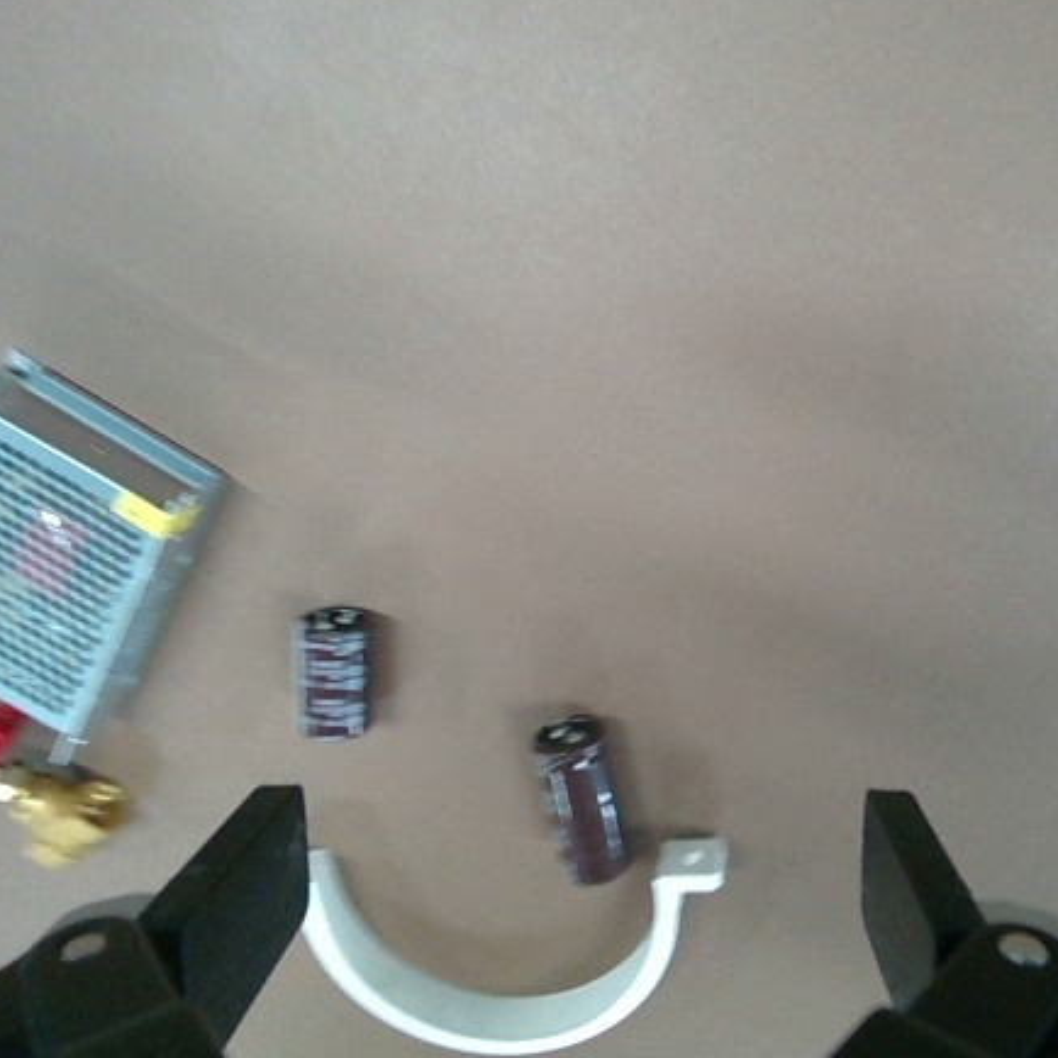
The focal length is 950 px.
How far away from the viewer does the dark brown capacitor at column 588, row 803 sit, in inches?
14.7
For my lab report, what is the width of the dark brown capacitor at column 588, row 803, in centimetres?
2.9
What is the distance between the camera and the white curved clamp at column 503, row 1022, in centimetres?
41.5
